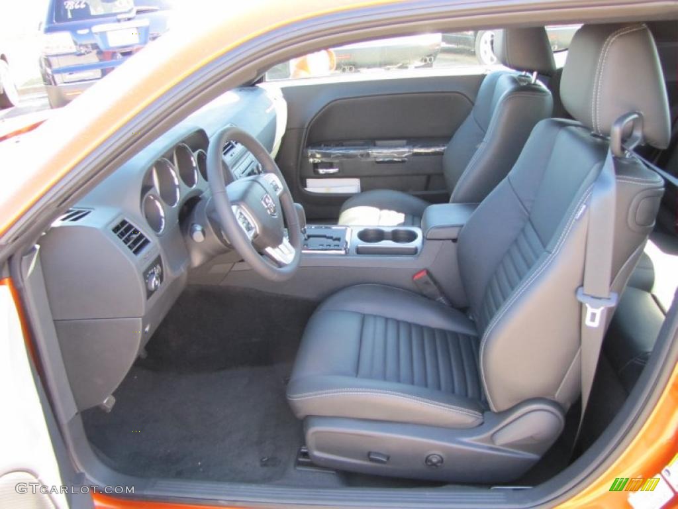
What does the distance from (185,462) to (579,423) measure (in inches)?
45.4

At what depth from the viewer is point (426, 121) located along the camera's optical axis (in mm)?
3213

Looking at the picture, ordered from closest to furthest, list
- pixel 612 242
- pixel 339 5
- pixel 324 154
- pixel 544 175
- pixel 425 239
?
pixel 339 5, pixel 612 242, pixel 544 175, pixel 425 239, pixel 324 154

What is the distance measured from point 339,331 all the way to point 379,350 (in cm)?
14

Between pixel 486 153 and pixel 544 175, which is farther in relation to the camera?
pixel 486 153

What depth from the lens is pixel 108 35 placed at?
5855 mm

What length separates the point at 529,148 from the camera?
1.76 metres

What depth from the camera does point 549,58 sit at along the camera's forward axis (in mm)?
2102

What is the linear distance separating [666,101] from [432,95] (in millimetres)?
2061

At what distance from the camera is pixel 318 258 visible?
6.96 feet

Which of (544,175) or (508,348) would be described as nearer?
(508,348)

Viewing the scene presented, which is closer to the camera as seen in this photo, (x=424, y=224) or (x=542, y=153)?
(x=542, y=153)

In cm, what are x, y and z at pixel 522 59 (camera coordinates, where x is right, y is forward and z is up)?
(67, 211, 72)

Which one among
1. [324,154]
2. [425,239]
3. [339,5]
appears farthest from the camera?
[324,154]

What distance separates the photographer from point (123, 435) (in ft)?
6.18

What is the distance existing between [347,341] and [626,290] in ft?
2.70

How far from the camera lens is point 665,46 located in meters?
2.57

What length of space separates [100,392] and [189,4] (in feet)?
3.01

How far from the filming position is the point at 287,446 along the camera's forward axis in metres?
1.81

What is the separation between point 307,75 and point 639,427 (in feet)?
9.32

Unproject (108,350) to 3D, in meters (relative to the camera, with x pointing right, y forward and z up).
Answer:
(-0.53, 1.31, -0.22)

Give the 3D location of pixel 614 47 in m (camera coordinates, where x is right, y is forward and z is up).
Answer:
(0.57, 1.18, 0.43)

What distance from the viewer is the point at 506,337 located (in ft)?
4.31
